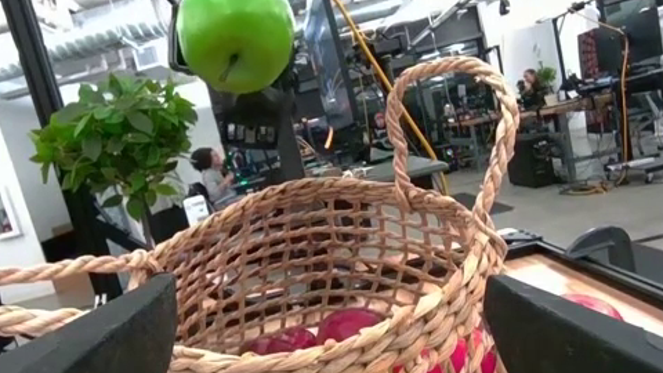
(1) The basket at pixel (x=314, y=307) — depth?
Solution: 0.48 meters.
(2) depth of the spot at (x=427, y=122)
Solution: 5.59 meters.
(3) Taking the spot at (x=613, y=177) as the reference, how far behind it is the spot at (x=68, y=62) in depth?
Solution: 0.74 meters.
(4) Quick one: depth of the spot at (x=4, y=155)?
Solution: 4.83 meters.
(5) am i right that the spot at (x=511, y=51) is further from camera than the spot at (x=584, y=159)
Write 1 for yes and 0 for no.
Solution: 1
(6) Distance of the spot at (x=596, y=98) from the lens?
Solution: 4.01 meters.
